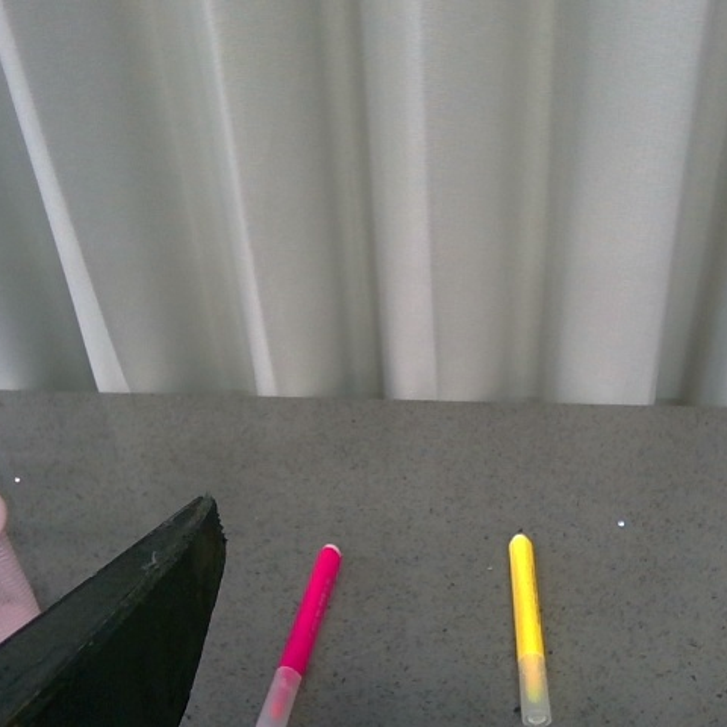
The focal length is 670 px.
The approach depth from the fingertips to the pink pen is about 181 mm.
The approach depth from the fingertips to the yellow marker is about 143 mm.
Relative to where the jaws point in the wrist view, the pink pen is 255 mm down.
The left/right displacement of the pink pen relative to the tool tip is 84 mm left.
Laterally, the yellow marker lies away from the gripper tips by 44 mm right.
